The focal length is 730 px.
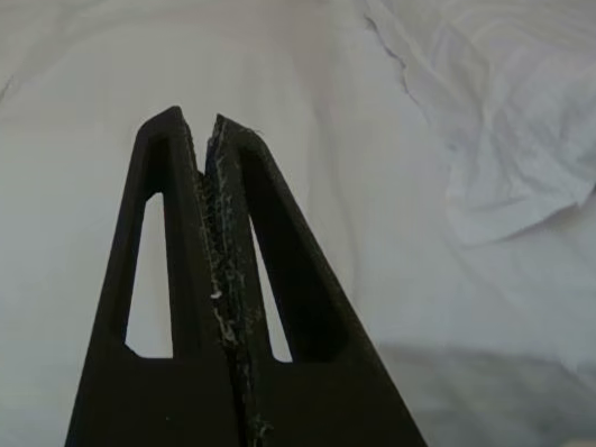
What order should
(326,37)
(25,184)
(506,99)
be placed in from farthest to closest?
(326,37) > (506,99) > (25,184)

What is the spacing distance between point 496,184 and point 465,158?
69 millimetres

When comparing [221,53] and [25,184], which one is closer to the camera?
[25,184]

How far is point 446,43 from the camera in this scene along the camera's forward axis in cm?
85.2

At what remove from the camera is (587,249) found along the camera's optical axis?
24.86 inches

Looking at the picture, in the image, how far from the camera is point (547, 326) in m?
0.585

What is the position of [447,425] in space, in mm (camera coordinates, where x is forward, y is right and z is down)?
(589, 106, 150)

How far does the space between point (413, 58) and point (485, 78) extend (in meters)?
0.196

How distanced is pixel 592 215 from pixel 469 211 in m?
0.100

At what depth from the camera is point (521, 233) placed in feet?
2.075

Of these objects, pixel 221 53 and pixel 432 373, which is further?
pixel 221 53

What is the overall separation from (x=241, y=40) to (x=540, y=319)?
0.402 metres

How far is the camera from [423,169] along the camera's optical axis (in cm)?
72.5

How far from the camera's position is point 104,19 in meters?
0.883

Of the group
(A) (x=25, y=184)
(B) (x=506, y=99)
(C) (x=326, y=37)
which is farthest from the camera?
(C) (x=326, y=37)

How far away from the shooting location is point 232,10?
2.893ft

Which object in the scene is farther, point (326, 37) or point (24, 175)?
point (326, 37)

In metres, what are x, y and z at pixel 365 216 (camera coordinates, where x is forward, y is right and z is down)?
(0.649, 0.053, -0.007)

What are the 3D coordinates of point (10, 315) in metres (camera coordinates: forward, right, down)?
(0.483, -0.199, 0.064)

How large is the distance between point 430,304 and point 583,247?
0.139m

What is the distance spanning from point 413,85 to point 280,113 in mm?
279

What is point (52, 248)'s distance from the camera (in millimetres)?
512

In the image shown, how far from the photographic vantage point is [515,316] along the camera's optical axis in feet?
1.921
